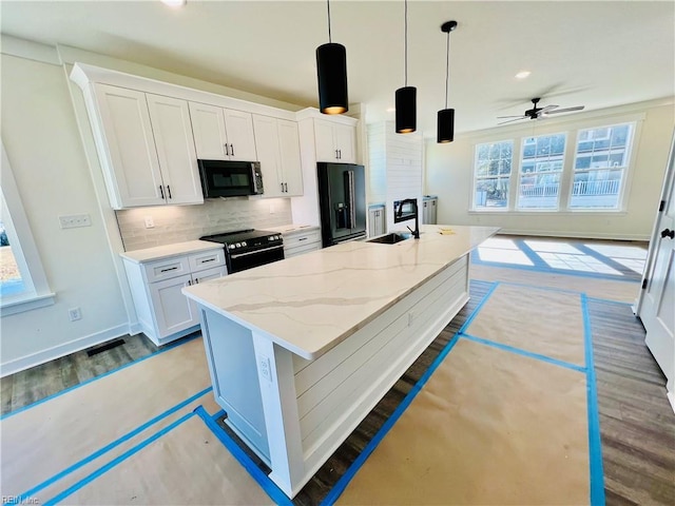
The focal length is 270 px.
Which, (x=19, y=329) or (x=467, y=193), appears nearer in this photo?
(x=19, y=329)

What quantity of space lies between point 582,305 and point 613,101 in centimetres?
438

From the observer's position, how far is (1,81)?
6.98ft

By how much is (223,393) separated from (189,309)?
136cm

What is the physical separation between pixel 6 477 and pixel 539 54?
5.30 metres

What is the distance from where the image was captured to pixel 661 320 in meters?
2.14

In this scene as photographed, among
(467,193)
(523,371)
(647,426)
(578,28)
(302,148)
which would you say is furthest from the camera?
(467,193)

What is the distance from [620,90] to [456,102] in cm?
246

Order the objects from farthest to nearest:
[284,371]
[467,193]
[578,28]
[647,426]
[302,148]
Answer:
[467,193] > [302,148] > [578,28] > [647,426] > [284,371]

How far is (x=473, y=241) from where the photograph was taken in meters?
2.38

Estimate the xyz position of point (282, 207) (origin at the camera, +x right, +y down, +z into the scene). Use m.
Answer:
(-0.84, -0.69, 4.09)

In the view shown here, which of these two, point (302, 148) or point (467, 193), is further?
point (467, 193)

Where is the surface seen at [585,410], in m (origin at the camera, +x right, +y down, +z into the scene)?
(1.55, 0.98, 1.69)

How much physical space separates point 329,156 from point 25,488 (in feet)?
12.8

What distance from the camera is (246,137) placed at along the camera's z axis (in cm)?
321

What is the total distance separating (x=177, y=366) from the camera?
7.61 ft

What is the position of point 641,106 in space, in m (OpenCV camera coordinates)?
(5.68, -2.73, 5.06)

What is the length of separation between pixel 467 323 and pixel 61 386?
3.57m

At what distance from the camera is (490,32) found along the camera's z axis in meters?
2.42

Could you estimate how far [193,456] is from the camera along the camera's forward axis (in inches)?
59.2

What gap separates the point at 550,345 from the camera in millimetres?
2346

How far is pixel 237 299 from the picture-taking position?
1.33 metres

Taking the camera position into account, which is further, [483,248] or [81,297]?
[483,248]
